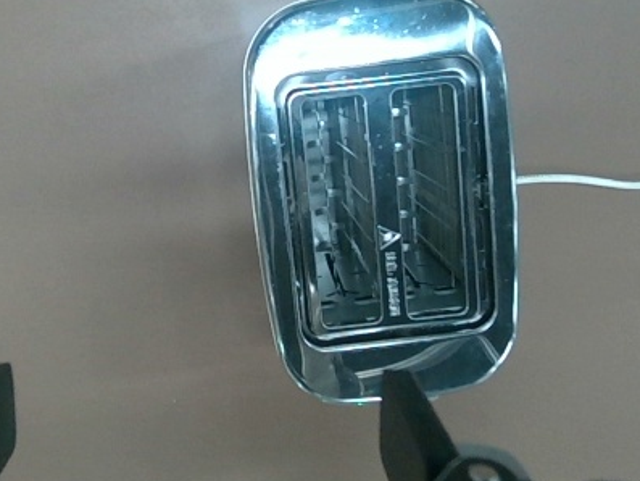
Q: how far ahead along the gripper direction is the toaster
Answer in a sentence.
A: It's 20.7 centimeters.
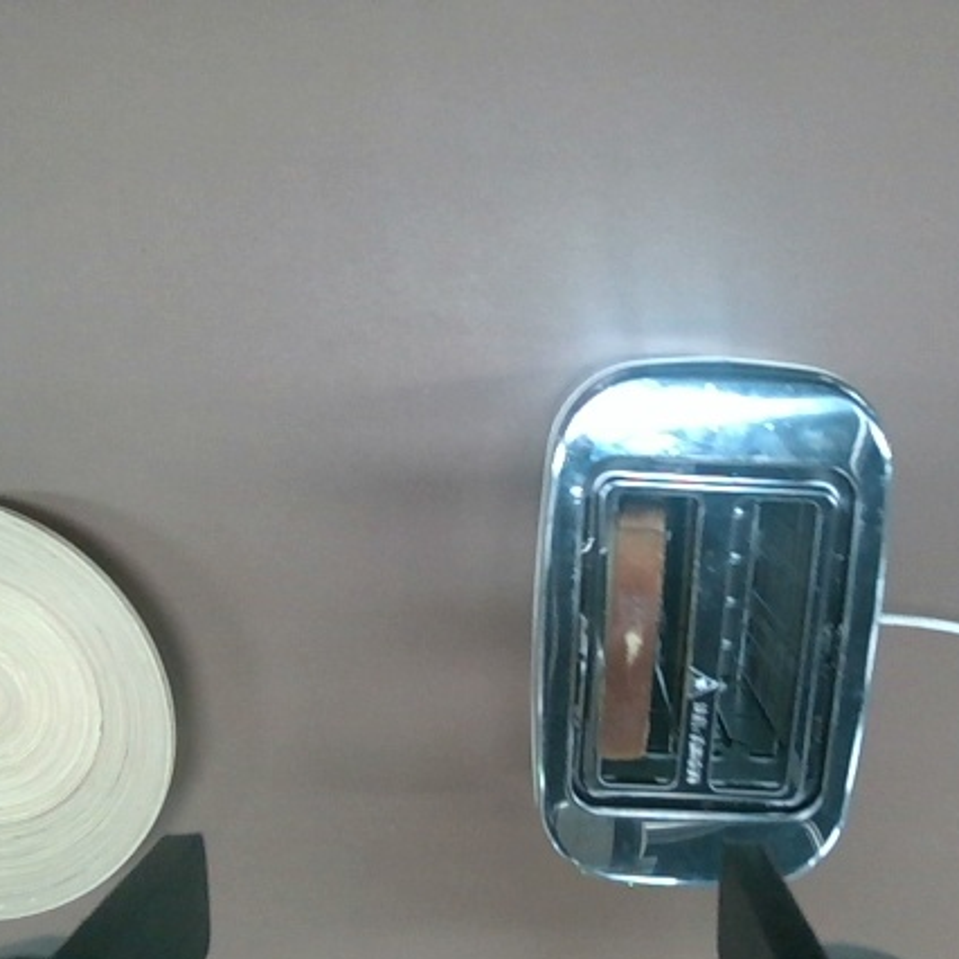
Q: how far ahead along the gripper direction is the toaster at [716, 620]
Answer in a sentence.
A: It's 23.2 centimeters.
